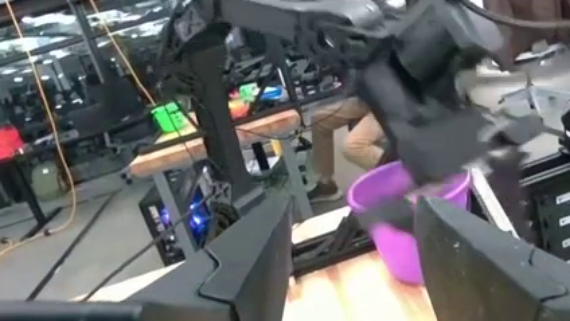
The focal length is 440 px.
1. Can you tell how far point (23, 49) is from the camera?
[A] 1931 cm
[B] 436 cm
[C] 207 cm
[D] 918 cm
B
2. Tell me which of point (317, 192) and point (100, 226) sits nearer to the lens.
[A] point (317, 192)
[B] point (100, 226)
A
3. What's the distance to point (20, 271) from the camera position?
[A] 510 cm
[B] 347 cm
B
